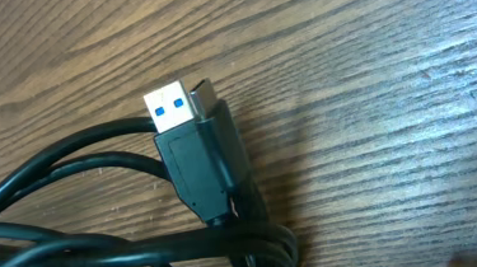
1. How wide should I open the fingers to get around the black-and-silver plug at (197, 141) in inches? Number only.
0.8
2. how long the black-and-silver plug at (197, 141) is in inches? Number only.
1.5
